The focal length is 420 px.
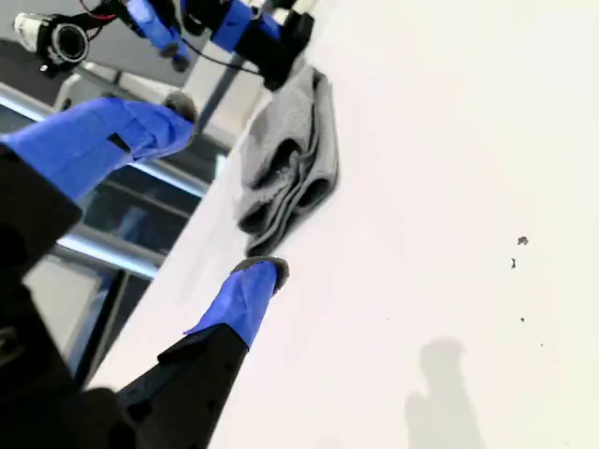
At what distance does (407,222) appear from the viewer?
0.708ft

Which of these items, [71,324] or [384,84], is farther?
[71,324]

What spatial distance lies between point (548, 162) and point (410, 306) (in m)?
0.080

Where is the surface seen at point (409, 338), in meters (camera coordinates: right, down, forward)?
(0.045, 0.048, 0.179)

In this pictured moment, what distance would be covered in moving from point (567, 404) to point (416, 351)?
61 mm

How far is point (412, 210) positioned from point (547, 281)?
0.084 m

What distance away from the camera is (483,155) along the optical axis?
0.193 metres

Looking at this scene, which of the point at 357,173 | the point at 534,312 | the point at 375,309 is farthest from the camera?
the point at 357,173

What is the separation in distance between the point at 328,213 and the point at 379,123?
0.232 feet

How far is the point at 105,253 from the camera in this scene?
6.258 ft

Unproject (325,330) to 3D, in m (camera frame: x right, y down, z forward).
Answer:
(0.012, 0.058, 0.232)

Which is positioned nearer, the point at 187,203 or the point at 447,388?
the point at 447,388

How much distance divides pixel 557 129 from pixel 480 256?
2.25 inches

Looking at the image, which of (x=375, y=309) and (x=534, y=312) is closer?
(x=534, y=312)

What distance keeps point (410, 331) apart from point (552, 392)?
0.063 metres

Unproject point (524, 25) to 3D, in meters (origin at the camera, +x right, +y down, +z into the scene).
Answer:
(0.107, -0.096, 0.204)

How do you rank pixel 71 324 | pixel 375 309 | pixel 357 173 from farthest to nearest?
1. pixel 71 324
2. pixel 357 173
3. pixel 375 309

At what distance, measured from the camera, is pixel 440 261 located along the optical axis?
18.5 centimetres

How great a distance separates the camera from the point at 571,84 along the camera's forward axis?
0.167m

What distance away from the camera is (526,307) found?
14.3 centimetres

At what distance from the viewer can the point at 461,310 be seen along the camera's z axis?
0.164m

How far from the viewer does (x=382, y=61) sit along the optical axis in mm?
329

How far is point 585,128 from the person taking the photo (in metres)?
0.154
